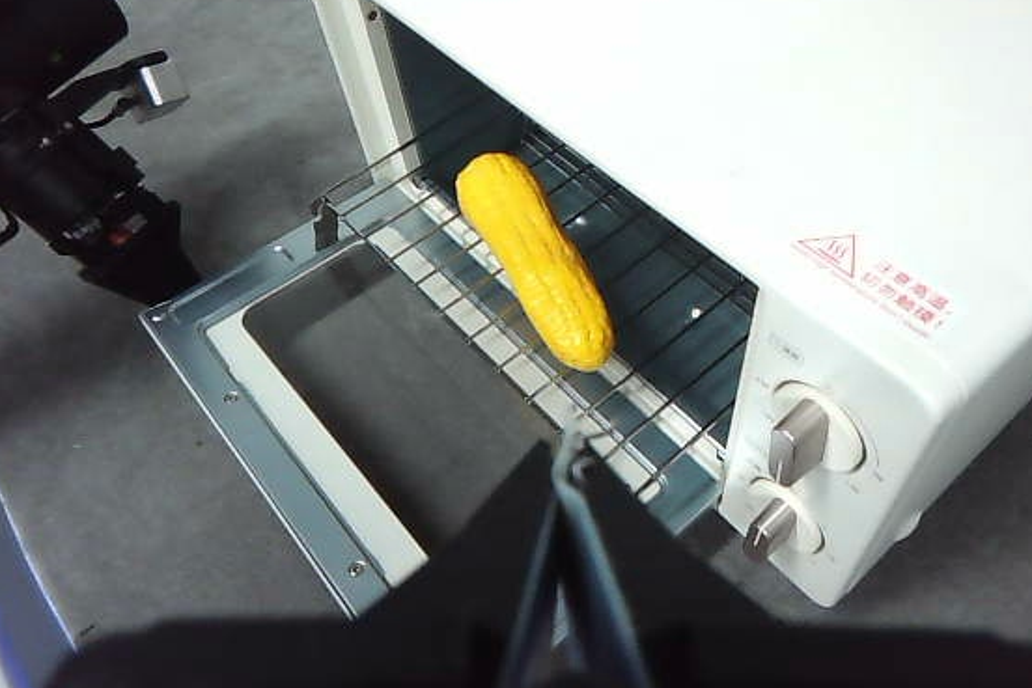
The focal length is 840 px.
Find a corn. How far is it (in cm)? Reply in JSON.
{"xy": [534, 260], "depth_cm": 39.2}
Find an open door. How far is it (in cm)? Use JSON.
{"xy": [271, 414], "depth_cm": 47.1}
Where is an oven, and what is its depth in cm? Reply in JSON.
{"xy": [739, 60], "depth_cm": 33.1}
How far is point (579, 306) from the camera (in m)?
0.38
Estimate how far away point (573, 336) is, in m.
0.38
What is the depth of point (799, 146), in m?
0.30
